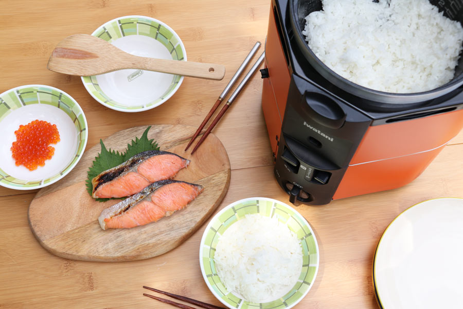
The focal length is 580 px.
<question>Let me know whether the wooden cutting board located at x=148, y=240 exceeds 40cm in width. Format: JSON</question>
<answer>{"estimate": false}</answer>
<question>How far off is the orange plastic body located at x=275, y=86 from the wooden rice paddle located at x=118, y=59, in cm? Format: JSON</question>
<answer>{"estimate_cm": 24.5}</answer>
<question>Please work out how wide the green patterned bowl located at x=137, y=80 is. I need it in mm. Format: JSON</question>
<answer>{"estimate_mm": 148}</answer>
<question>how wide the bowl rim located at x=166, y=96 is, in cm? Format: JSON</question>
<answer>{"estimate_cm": 14.2}</answer>
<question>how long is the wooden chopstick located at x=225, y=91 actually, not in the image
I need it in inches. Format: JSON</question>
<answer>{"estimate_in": 7.5}</answer>
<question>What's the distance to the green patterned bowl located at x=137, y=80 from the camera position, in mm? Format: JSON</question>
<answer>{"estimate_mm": 844}</answer>
